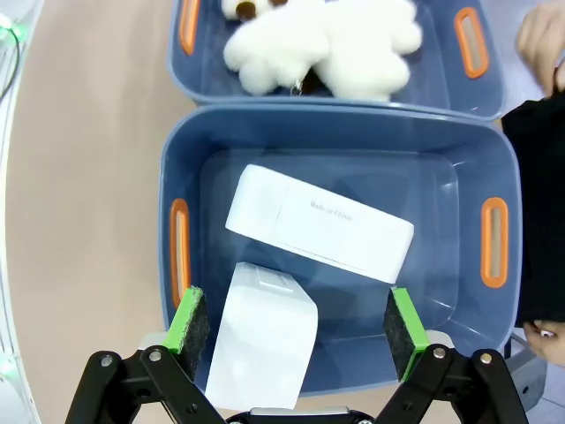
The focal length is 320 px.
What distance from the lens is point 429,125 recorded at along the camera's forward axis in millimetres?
233

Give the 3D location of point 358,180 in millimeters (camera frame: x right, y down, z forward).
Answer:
(74, -37, 305)

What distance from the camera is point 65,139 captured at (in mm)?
292

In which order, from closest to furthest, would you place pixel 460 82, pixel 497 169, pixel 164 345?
pixel 164 345
pixel 497 169
pixel 460 82

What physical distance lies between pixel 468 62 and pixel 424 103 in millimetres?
70

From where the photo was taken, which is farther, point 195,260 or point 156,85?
point 156,85

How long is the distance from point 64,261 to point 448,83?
0.467m

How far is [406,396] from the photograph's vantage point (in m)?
0.075

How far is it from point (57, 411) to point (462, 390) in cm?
44.0

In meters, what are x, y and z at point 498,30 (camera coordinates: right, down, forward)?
(1.140, -0.994, 1.201)

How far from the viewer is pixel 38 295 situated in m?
0.284

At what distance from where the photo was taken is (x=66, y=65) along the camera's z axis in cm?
29.3

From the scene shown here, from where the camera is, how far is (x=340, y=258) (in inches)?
8.85

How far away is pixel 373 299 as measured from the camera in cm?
30.2

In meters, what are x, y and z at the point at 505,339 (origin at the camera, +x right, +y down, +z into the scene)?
(0.195, 0.107, 0.219)

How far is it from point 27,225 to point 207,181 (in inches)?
8.95

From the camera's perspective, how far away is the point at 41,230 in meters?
0.287

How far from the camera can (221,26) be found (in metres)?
0.296

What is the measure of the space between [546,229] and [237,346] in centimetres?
41.3

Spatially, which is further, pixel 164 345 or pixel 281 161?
pixel 281 161

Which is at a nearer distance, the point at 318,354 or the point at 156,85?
the point at 318,354

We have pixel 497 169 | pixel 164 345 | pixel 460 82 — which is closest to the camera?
pixel 164 345

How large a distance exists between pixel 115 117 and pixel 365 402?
408 mm
